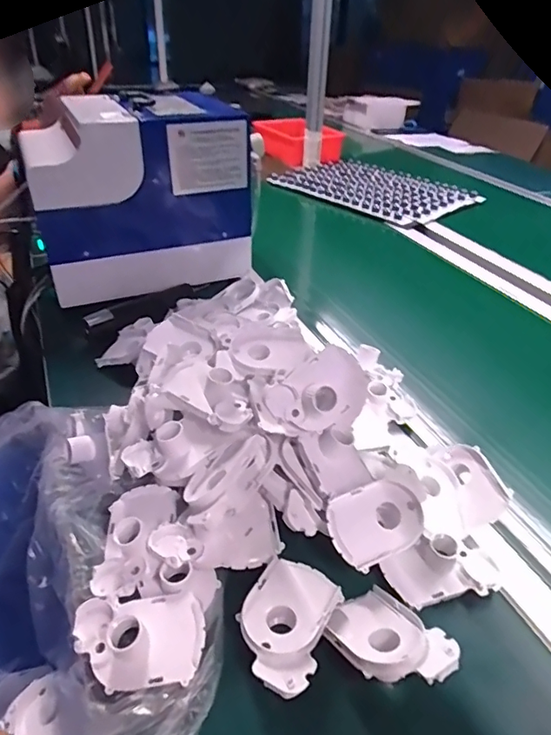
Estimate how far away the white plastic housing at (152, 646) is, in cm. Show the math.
Opposite edges: (74, 643), (204, 642)
True size ≈ 10.2 cm
Size in pixels = sqrt((204 - 74)^2 + (643 - 642)^2) = 130 px
Focal length ≈ 510 px
Distance = focal length * true size / size in pixels = 510 * 10.2 / 130 = 40.0 cm
